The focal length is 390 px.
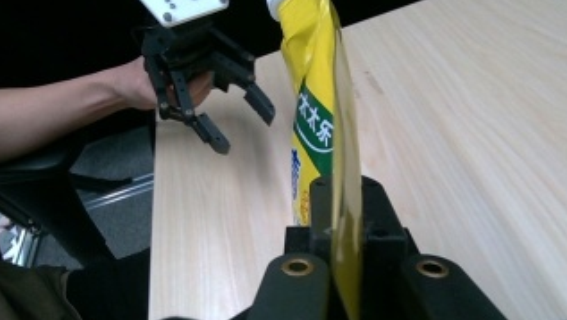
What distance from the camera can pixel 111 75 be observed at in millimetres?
469

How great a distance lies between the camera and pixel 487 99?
403mm

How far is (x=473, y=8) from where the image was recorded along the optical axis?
516 millimetres

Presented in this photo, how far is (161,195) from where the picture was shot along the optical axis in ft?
1.479

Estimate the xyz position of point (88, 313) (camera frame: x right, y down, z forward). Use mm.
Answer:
(-228, 180, 458)

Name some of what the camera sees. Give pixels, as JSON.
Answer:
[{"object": "pouch", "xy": [324, 129]}]

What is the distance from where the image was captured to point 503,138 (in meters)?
0.365

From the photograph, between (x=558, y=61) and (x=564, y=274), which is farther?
(x=558, y=61)

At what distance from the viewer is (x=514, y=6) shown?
0.493 metres

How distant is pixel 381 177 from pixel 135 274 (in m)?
0.327

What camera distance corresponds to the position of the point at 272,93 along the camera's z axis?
51.6cm

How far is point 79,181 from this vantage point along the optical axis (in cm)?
138.2

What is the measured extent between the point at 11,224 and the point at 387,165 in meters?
1.555

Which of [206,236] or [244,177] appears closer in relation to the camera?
[206,236]

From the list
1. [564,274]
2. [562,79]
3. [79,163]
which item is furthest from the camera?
[79,163]

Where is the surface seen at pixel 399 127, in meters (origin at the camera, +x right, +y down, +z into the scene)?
(0.125, -0.034, 0.413)

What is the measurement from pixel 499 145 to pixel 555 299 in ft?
0.494
